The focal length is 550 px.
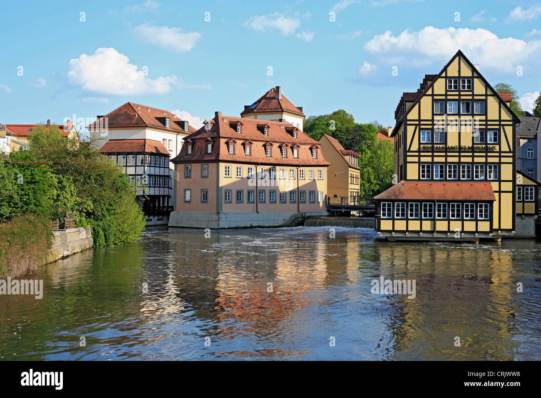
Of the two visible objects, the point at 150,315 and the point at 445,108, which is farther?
the point at 445,108

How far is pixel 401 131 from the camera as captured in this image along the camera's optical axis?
50062 mm

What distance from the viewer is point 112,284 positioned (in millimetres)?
21875

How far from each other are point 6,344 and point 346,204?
2522 inches

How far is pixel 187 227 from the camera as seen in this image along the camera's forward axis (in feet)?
201

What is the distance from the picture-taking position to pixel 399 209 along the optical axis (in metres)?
43.3

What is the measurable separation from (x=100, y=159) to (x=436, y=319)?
30189 millimetres

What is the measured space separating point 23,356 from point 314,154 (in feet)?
195

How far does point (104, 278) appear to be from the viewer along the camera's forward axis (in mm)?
23344

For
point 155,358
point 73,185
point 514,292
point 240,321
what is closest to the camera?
point 155,358

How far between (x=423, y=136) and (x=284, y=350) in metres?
35.4

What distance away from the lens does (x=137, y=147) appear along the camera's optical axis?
69938mm

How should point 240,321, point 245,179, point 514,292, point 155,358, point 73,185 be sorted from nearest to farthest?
point 155,358 < point 240,321 < point 514,292 < point 73,185 < point 245,179

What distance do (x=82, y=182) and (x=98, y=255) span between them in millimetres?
7248

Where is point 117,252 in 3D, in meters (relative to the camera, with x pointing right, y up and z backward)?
(-9.47, -3.30, -33.94)

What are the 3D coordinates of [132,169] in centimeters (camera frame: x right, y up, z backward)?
(-1747, 376, -6938)

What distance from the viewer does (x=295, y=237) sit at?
48.3 m

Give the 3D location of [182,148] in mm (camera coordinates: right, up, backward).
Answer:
(-10362, 5974, -64375)

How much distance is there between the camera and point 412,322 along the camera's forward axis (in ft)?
51.0

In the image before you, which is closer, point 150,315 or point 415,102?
point 150,315

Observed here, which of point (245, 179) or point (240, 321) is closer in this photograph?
point (240, 321)

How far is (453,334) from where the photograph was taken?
14.3 metres
